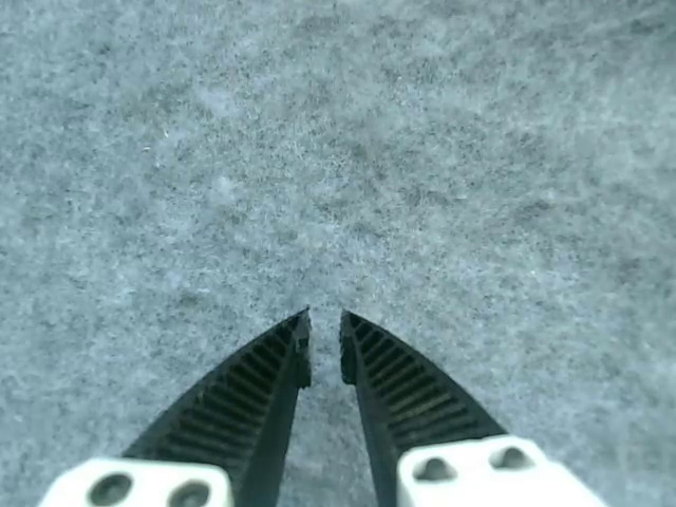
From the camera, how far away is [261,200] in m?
0.14

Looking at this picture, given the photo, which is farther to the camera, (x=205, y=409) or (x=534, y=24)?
(x=534, y=24)

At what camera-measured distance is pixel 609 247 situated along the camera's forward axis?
12.9 cm

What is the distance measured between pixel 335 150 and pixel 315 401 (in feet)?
0.23

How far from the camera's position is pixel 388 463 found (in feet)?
0.26

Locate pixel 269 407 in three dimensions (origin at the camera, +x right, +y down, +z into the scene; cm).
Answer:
(-1.3, 3.0, 9.2)

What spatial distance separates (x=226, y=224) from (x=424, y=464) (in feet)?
0.30

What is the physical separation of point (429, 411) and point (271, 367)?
1.44 inches

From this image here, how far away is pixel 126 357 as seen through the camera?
0.14 m

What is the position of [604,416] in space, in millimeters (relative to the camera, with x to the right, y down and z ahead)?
(69, 42, 124)

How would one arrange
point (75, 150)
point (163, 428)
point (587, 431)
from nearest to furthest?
point (163, 428), point (587, 431), point (75, 150)

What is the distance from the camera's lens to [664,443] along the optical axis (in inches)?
4.81

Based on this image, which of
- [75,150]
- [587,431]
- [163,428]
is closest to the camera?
[163,428]

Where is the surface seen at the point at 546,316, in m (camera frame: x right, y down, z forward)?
(0.056, 0.017, 0.129)

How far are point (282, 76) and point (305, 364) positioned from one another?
0.271 ft

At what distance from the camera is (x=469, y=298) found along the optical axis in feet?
0.43

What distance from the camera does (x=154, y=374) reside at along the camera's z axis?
5.40 inches

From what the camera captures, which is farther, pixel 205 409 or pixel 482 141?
pixel 482 141

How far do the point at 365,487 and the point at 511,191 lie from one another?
3.54 inches

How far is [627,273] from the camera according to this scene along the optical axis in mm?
128

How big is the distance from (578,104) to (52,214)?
0.15 m

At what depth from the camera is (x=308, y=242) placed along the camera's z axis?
13.6 centimetres

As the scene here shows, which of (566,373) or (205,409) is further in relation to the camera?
(566,373)
